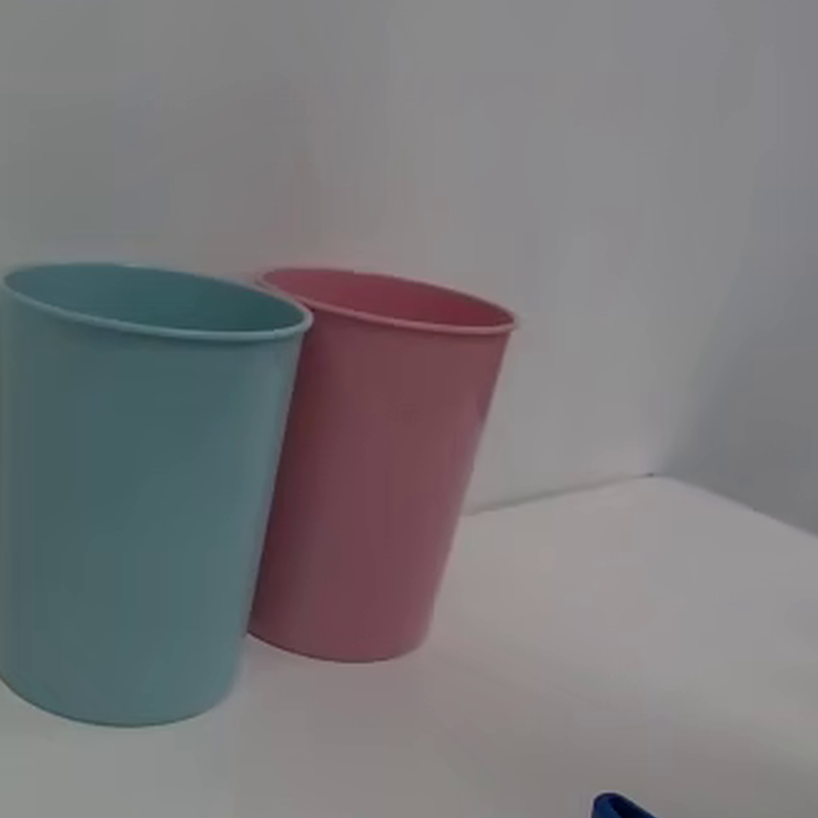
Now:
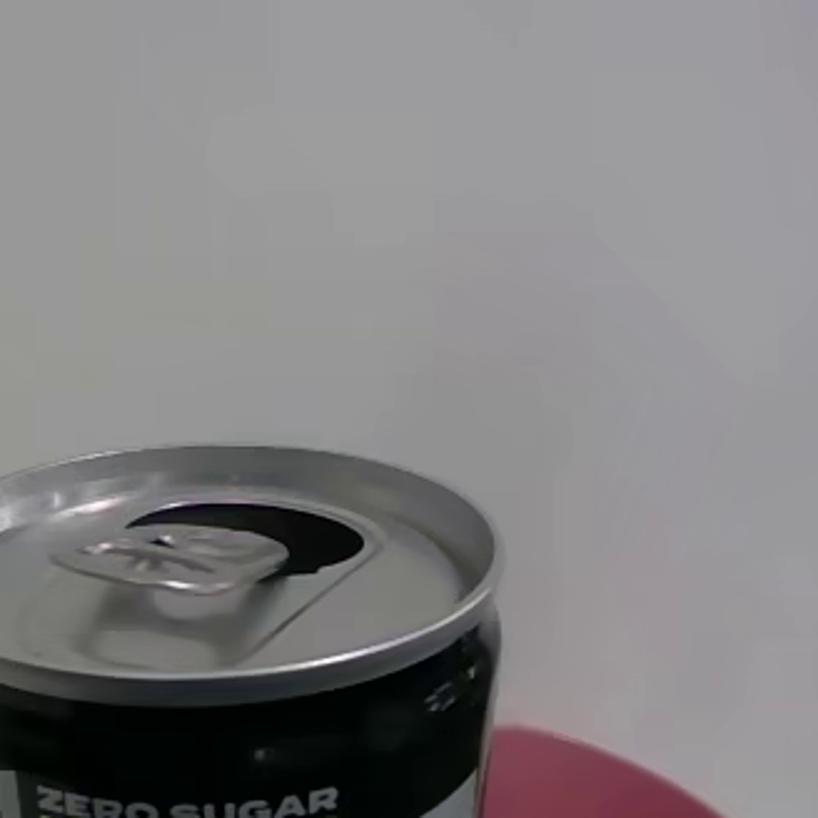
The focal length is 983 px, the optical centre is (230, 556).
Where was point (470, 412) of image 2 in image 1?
out of view
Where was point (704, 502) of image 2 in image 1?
[488, 81]
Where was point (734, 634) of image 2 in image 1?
[536, 207]
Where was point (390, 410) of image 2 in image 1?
out of view
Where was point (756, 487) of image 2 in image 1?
[536, 70]
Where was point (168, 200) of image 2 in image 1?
out of view
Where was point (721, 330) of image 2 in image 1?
out of view
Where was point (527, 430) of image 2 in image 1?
[318, 6]
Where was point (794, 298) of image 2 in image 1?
out of view
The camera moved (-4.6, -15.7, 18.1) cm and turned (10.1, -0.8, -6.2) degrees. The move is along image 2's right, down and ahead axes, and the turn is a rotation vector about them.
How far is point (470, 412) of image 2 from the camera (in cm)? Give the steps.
Match in image 1: out of view, so can't triangulate
Estimated depth: about 42.8 cm
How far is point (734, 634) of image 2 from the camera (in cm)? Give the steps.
Match in image 1: (536, 207)
Lens distortion: small
With the camera's turn undone = (536, 207) rotated by (-10.1, 0.8, 6.2) degrees = (563, 425)
Disparity in y = 425 - 634 = -209 px
Pixels from centre = 425 - 556 = -131 px
Depth = (focal length * move down - pixels from centre * move ahead) / disparity = (983 * (-15.7) - (-131) * 18.1) / (-209) = (-15433.1 - (-2371.1)) / (-209) = -13062 / (-209) = 62.5 cm
